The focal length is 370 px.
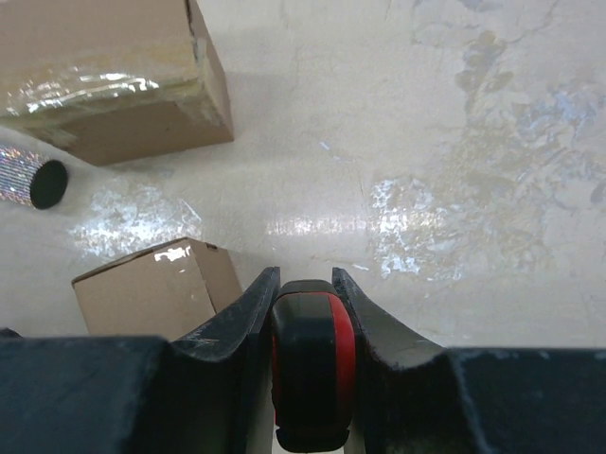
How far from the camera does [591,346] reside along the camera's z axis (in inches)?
11.09

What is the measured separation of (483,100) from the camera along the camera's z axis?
11.84 inches

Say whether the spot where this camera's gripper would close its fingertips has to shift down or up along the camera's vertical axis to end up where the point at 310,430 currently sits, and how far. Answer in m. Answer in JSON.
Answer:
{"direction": "down", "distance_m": 0.027}

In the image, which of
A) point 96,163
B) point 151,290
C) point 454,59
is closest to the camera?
point 151,290

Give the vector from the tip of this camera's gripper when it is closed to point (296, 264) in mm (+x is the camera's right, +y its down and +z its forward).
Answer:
(-9, 6, 134)

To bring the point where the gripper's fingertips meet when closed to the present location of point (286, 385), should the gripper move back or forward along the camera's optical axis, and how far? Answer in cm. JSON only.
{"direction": "back", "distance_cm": 6.7}

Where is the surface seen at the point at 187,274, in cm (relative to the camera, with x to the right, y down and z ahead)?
(-5.9, 2.0, 17.9)

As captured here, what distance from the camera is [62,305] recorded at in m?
0.276

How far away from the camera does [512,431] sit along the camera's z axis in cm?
2.9

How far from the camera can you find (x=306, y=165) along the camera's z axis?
292 mm

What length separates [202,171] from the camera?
0.290m

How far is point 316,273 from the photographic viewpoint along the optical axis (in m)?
0.283

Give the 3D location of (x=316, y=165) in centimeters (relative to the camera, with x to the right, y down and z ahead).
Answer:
(0.5, -5.2, 29.2)

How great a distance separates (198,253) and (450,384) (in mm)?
170

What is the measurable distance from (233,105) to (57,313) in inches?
8.18

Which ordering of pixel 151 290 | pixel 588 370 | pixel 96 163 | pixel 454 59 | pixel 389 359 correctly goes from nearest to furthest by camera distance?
1. pixel 588 370
2. pixel 389 359
3. pixel 151 290
4. pixel 96 163
5. pixel 454 59

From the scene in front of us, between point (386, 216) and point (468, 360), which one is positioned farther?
point (386, 216)

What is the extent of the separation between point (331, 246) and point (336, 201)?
0.114ft

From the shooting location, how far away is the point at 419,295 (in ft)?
0.927

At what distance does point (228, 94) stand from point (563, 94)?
0.900ft

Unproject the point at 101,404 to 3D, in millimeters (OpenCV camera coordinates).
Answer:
(-17, 14, 31)

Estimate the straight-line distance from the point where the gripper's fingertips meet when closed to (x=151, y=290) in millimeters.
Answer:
81

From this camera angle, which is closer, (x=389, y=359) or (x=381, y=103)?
(x=389, y=359)

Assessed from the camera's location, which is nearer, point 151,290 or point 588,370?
point 588,370

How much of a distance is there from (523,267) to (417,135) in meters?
0.132

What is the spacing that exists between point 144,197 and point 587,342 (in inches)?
14.12

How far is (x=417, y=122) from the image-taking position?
29.7 cm
